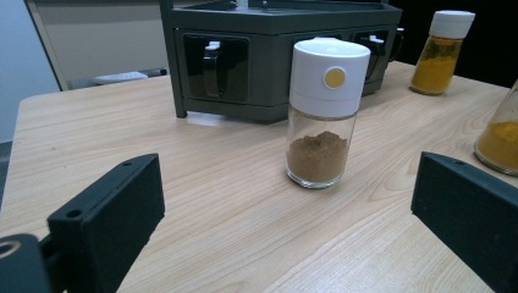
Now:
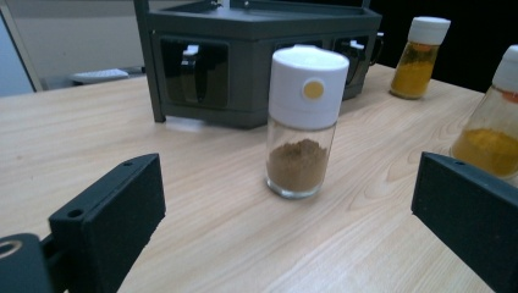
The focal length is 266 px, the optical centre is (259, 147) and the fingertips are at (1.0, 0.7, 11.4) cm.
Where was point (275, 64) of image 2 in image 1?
[296, 53]
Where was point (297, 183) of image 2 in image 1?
[317, 173]
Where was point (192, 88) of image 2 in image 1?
[213, 82]
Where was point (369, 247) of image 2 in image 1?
[391, 236]
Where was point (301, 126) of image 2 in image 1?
[321, 115]
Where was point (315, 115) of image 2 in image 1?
[336, 104]
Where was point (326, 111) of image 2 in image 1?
[347, 100]
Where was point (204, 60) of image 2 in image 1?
[225, 56]
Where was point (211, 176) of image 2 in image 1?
[232, 167]
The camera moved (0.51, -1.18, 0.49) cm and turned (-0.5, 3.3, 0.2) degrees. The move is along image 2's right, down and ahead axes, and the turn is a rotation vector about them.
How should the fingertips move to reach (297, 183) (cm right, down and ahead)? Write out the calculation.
Same point in image 1: (317, 173)
Lens distortion: small
Without the rotation = (317, 173) rotated by (0.5, -3.3, -0.2) degrees = (301, 170)
Shift in y = 170 − 183 = -13 px
Pixels from centre = 170 − 147 = 23 px
Depth = (focal length × move down − pixels from centre × move ahead) / shift = (266 × (-1.18) − 23 × 0.49) / (-13) = (-313.88 − 11.27) / (-13) = -325.15 / (-13) = 25.0 cm
Right of the camera = (x − centre x) × depth / focal length = (297 − 259) × 25.0 / 266 = 3.6 cm
Down from the camera = (y − centre y) × depth / focal length = (183 − 147) × 25.0 / 266 = 3.4 cm
Offset = (right, down, depth) − fingertips = (3.6, 3.4, 25.0) − (1.0, 0.7, 11.4) = (2.6, 2.7, 13.6) cm
Between the fingers? no
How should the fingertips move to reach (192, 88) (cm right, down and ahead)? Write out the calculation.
Same point in image 1: (213, 82)
Lens distortion: small
Without the rotation = (213, 82) rotated by (0.5, -3.3, -0.2) degrees = (197, 79)
Shift in y = 79 − 88 = -9 px, too small to triangulate
Depth ≈ 33.6 cm
Right of the camera = (x − centre x) × depth / focal length = (192 − 259) × 33.6 / 266 = -8.5 cm
Down from the camera = (y − centre y) × depth / focal length = (88 − 147) × 33.6 / 266 = -7.5 cm
Offset = (right, down, depth) − fingertips = (-8.5, -7.5, 33.6) − (1.0, 0.7, 11.4) = (-9.5, -8.2, 22.2) cm
Between the fingers? no
